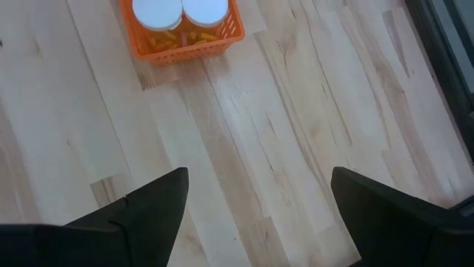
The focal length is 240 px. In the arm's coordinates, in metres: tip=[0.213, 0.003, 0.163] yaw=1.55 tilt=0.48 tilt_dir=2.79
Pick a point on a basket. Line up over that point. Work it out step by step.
Basket: at (229, 32)
Spot straight below the gripper: (221, 164)
Gap right in the picture ~ 0.004 m
Gap up in the picture ~ 0.149 m
Picture right, in the arm's axes = (cos(yaw), sin(yaw)) = (cos(1.55), sin(1.55)) = (0.021, 1.000)
Picture up, in the arm's axes = (-sin(yaw), cos(yaw)) = (-1.000, 0.021)
Move = gap right * picture right + gap up * picture up = 0.004 * (0.021, 1.000) + 0.149 * (-1.000, 0.021) = (-0.149, 0.007) m
Target = tip + move = (0.213, 0.003) + (-0.149, 0.007) = (0.064, 0.010) m
Distance to move = sqrt((-0.149)**2 + 0.007**2) = 0.149 m
Already lined up (within 0.02 m)? 0.149 >= 0.02, so no
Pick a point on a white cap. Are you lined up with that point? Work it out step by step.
White cap: at (158, 13)
Spot straight below the gripper: (221, 164)
Gap right in the picture ~ -0.068 m
Gap up in the picture ~ 0.142 m
Picture right, in the arm's axes = (cos(yaw), sin(yaw)) = (cos(1.55), sin(1.55)) = (0.021, 1.000)
Picture up, in the arm's axes = (-sin(yaw), cos(yaw)) = (-1.000, 0.021)
Move = gap right * picture right + gap up * picture up = -0.068 * (0.021, 1.000) + 0.142 * (-1.000, 0.021) = (-0.143, -0.065) m
Target = tip + move = (0.213, 0.003) + (-0.143, -0.065) = (0.070, -0.062) m
Distance to move = sqrt((-0.143)**2 + (-0.065)**2) = 0.157 m
Lined up (within 0.02 m)? 0.157 >= 0.02, so no
